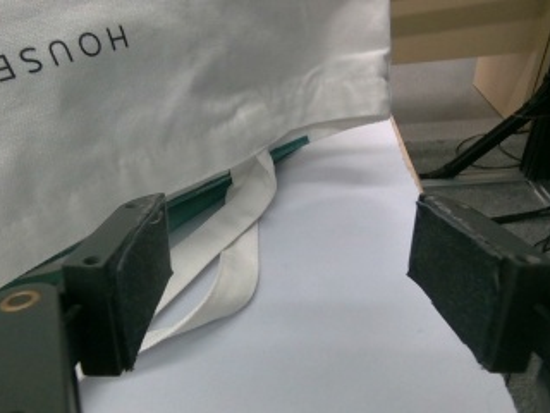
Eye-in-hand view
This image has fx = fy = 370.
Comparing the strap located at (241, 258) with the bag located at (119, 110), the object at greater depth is the strap.
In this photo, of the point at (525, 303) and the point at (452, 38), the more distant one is the point at (452, 38).
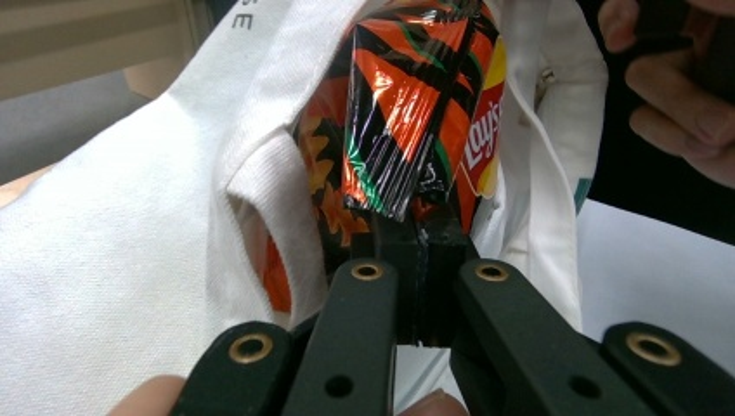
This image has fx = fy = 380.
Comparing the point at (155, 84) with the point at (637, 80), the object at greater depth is the point at (155, 84).
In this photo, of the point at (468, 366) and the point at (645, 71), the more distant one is the point at (645, 71).
